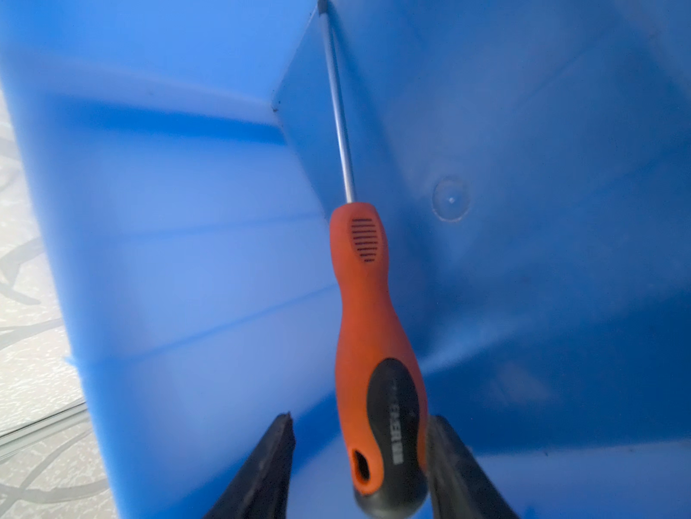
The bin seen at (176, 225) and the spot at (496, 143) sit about 12 centimeters from each other.
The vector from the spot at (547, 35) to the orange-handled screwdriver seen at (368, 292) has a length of 9 centimeters.
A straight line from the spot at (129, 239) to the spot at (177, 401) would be 6 centimeters long.
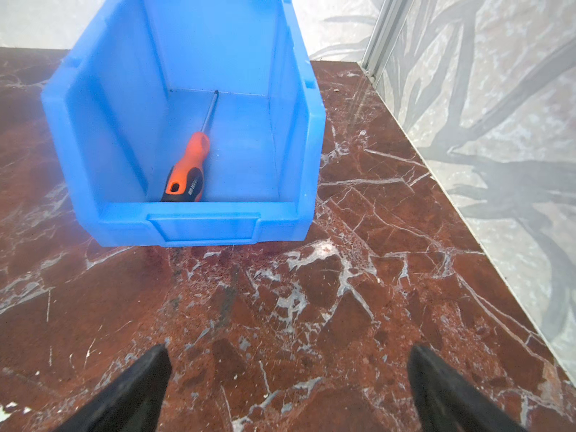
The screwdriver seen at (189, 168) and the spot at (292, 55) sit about 12 centimeters from each other.
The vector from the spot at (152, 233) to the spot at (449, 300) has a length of 26 centimeters.
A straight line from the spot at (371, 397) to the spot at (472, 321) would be 12 centimeters long.
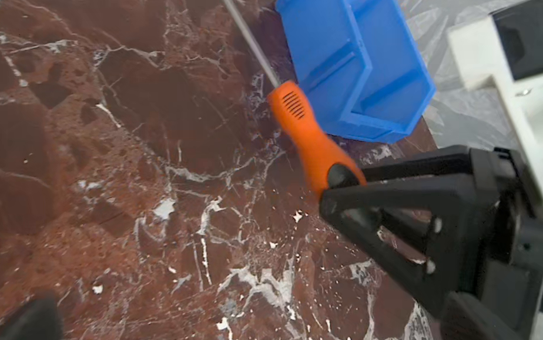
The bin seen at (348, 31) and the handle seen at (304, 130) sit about 26 centimeters from each other.
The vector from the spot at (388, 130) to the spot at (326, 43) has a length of 14 centimeters.
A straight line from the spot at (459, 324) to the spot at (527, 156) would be 12 centimeters long.
